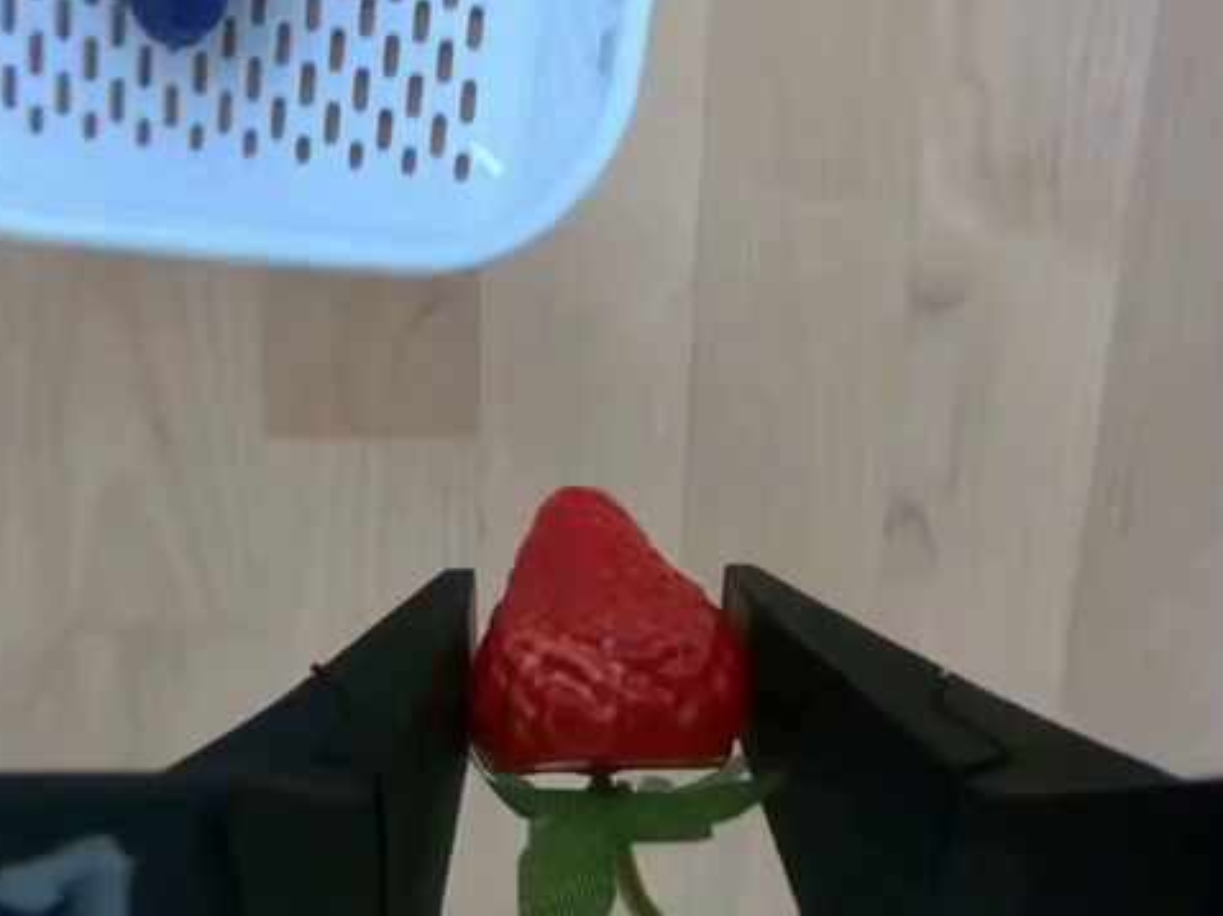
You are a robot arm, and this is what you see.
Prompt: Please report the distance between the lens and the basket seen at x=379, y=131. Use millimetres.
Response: The basket seen at x=379, y=131 lies at roughly 184 millimetres from the camera.

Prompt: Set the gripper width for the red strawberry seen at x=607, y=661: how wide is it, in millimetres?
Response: The true width of the red strawberry seen at x=607, y=661 is 28 millimetres.

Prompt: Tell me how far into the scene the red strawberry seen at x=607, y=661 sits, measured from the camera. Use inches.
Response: The red strawberry seen at x=607, y=661 is at a depth of 3.5 inches.

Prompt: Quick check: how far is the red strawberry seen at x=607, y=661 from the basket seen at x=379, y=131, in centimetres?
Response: Straight-line distance, the red strawberry seen at x=607, y=661 to the basket seen at x=379, y=131: 14.0 centimetres.

